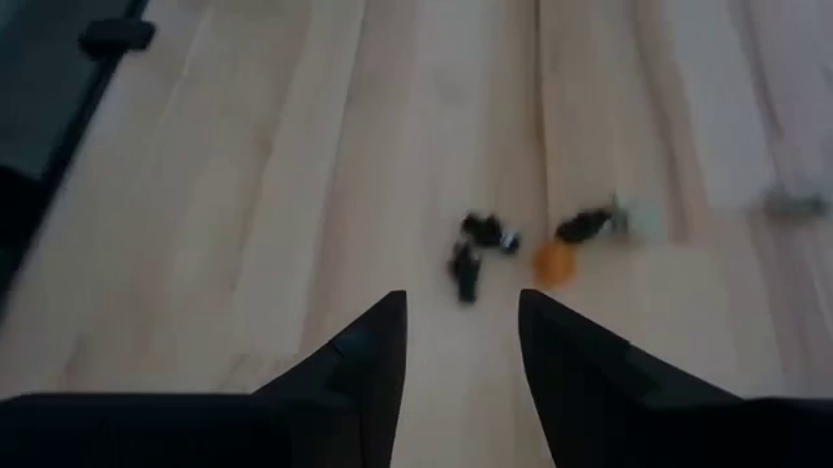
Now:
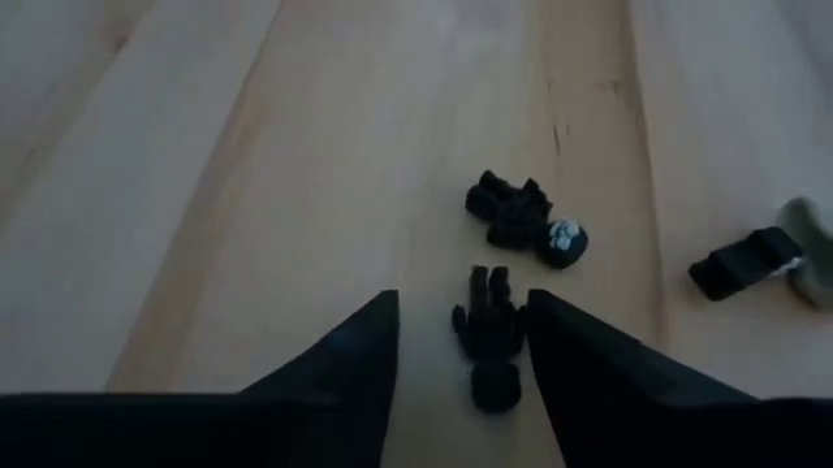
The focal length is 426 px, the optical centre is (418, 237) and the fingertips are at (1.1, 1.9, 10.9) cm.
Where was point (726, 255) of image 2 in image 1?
[573, 226]
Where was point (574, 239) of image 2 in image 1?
[512, 241]
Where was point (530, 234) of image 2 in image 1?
[494, 241]
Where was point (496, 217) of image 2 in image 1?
[477, 233]
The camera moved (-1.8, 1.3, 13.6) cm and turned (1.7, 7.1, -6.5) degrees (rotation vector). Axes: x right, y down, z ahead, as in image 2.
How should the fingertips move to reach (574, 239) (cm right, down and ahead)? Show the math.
In image 1: (512, 241)
Lens distortion: small
Corrected for the turn = (512, 241) rotated by (-1.7, -7.1, 6.5) degrees = (456, 261)
Shift in x = 456 - 574 = -118 px
Pixels from centre = 456 - 418 = 38 px
Depth = (focal length * move right - pixels from centre * move ahead) / shift = (426 * (-1.8) - 38 * 13.6) / (-118) = (-766.8 - 516.8) / (-118) = -1283.6 / (-118) = 10.9 cm
Right of the camera = (x - centre x) * depth / focal length = (574 - 418) * 10.9 / 426 = 4.0 cm
Down from the camera = (y - centre y) * depth / focal length = (239 - 237) * 10.9 / 426 = 0.1 cm
From the fingertips = (right, down, depth) - fingertips = (4.0, 0.1, 10.9) - (1.1, 1.9, 10.9) = (2.9, -1.8, 0.0) cm
Between the fingers? maybe
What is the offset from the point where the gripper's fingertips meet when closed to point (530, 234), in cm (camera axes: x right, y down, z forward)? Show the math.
In image 1: (494, 241)
Lens distortion: small
Corrected for the turn = (494, 241) rotated by (-1.7, -7.1, 6.5) degrees = (439, 259)
Shift in x = 439 - 530 = -91 px
Pixels from centre = 439 - 418 = 21 px
Depth = (focal length * move right - pixels from centre * move ahead) / shift = (426 * (-1.8) - 21 * 13.6) / (-91) = (-766.8 - 285.6) / (-91) = -1052.4 / (-91) = 11.6 cm
Right of the camera = (x - centre x) * depth / focal length = (530 - 418) * 11.6 / 426 = 3.0 cm
Down from the camera = (y - centre y) * depth / focal length = (234 - 237) * 11.6 / 426 = -0.1 cm
From the fingertips = (right, down, depth) - fingertips = (3.0, -0.1, 11.6) - (1.1, 1.9, 10.9) = (1.9, -2.0, 0.7) cm
Between the fingers? maybe
